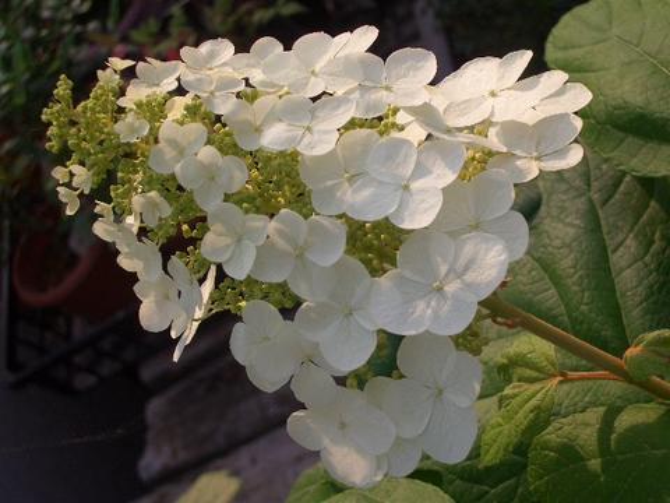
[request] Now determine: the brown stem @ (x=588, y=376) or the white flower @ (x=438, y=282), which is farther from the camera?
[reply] brown stem
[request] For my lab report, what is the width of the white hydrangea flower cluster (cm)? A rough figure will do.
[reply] 12
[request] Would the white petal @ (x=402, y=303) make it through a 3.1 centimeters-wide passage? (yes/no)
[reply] Yes
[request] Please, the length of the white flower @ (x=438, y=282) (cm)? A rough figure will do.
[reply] 4
